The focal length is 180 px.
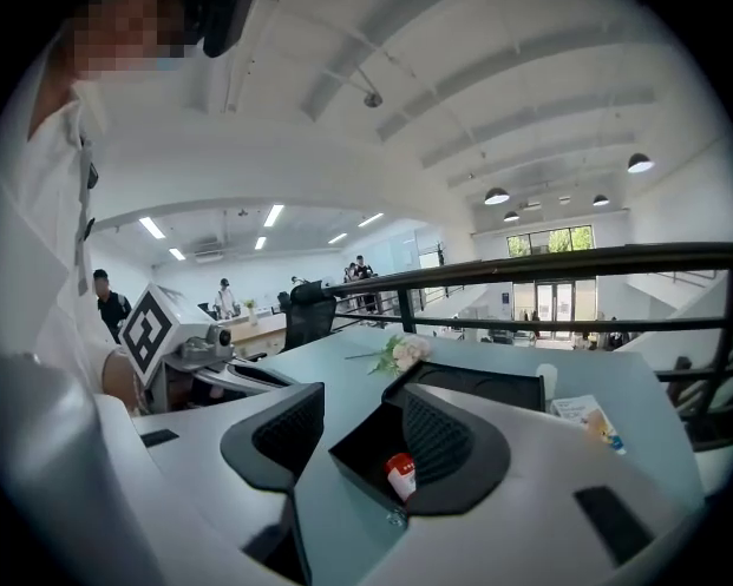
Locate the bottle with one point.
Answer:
(401, 475)

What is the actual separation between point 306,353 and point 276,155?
2.380 metres

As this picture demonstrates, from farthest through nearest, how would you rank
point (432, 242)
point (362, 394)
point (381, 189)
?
point (432, 242) → point (381, 189) → point (362, 394)

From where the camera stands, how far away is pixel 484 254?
4.982m

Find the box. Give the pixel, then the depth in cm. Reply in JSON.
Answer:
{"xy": [488, 386], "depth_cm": 24.0}

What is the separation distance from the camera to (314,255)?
5469mm

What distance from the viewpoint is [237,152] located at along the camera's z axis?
4.766ft

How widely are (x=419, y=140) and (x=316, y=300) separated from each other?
142.47 inches

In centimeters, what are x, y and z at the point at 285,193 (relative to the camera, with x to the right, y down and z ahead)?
(-97.2, -119.0, 186.6)

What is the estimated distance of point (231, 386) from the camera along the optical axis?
0.112 m

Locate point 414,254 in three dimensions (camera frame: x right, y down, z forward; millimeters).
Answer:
(1354, -1094, 4834)

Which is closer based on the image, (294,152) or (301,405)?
(301,405)

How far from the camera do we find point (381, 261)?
526.1 cm

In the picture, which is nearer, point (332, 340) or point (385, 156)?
point (332, 340)

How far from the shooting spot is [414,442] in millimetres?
74

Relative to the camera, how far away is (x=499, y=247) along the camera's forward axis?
4.777m

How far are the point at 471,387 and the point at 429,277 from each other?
52.5cm

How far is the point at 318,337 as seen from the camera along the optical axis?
123.9 cm

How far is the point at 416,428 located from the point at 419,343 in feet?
1.427
